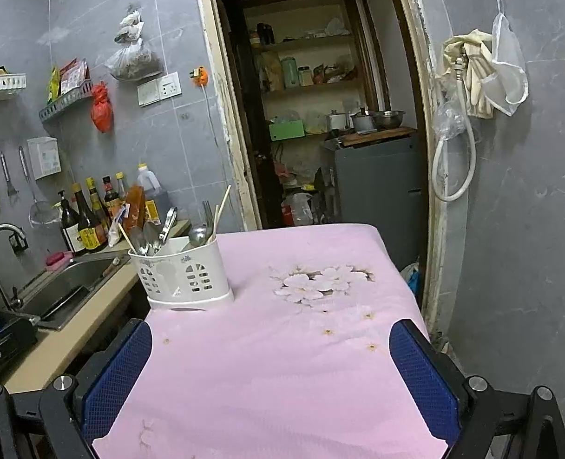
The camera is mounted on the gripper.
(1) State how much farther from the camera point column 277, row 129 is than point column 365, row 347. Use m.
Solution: 1.657 meters.
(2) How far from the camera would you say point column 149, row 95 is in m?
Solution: 0.871 meters.
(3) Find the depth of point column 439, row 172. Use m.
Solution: 0.918 meters.
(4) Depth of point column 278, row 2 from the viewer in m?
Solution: 1.700 meters.
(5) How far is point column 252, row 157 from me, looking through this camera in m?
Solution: 1.074 meters.
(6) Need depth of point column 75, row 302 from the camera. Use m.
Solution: 0.606 meters.
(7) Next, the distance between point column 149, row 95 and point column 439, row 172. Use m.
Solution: 1.083 meters.
